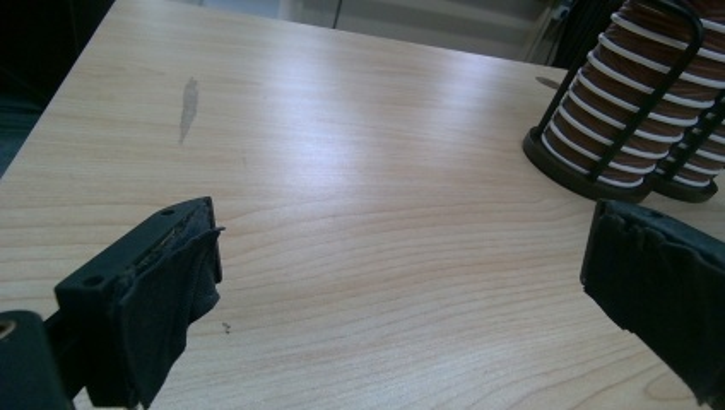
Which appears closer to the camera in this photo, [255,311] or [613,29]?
[255,311]

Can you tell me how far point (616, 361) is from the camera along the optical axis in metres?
0.172

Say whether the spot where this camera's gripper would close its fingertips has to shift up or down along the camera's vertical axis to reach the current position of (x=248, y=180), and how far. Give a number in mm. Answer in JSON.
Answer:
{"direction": "up", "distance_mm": 22}

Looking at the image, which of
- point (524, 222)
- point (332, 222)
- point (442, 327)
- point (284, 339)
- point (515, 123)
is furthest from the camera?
point (515, 123)

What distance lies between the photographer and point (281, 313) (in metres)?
0.151

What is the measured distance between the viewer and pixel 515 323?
176 mm

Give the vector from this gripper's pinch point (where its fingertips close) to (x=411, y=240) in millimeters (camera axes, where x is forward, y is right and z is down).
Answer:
(90, 17, 12)

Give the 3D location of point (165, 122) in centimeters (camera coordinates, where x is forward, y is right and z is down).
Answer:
(23.4, -12.5, -5.3)

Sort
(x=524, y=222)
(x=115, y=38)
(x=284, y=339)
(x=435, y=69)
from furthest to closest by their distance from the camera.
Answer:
(x=435, y=69)
(x=115, y=38)
(x=524, y=222)
(x=284, y=339)

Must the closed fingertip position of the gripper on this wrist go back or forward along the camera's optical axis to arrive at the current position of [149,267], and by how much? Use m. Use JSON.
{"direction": "back", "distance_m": 0.052}

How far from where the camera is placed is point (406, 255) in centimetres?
19.4

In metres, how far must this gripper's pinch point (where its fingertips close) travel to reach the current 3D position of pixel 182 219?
0.060

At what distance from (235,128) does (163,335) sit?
0.660 ft

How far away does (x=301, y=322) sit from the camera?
15.0 centimetres

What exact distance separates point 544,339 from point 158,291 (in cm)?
16.9

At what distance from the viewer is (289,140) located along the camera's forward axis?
0.823 ft

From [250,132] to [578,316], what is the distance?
0.728ft

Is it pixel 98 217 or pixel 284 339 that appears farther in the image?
pixel 98 217

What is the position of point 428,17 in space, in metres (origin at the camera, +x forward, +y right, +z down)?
(1.678, 0.297, -0.852)

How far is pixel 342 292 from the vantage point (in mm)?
166

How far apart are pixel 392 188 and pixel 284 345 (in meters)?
0.125

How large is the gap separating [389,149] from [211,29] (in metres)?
0.244

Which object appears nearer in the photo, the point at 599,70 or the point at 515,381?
the point at 515,381

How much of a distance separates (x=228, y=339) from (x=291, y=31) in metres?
0.393

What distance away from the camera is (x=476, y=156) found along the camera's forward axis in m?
0.300

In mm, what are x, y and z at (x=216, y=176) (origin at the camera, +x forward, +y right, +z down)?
(205, -81, -16)

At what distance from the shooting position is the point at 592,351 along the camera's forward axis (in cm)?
17.3
